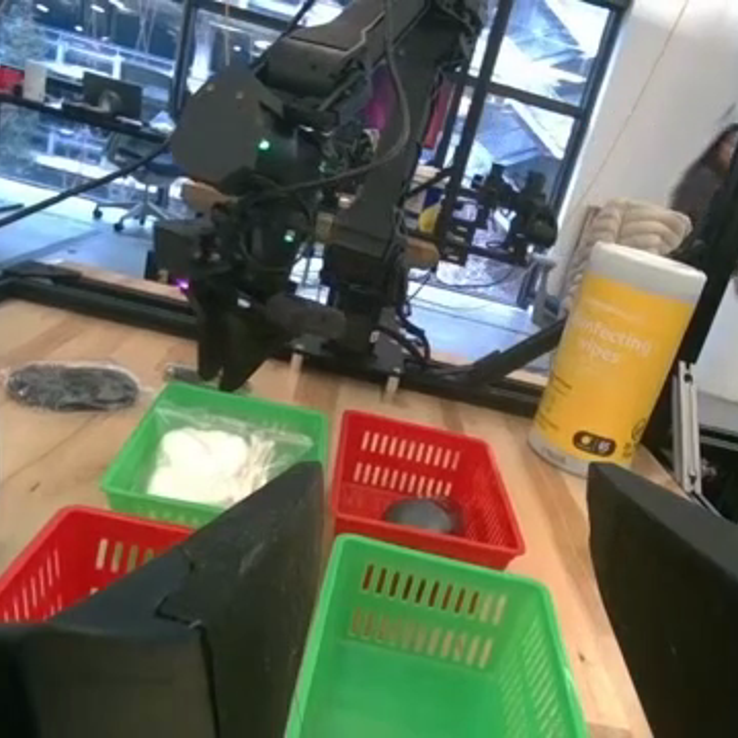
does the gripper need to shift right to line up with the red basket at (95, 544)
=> no
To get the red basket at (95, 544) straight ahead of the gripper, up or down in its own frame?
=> down
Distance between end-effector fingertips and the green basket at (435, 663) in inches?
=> 10.8 inches
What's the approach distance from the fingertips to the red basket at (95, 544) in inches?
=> 6.5 inches
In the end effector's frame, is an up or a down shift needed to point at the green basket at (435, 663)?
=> down
